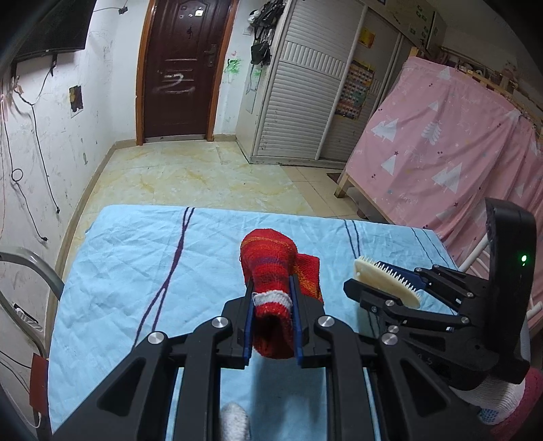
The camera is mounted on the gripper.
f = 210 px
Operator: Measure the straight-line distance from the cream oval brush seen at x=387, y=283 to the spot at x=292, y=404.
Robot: approximately 0.12 m
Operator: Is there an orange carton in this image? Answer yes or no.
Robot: no
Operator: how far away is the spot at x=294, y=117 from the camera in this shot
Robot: approximately 1.75 m
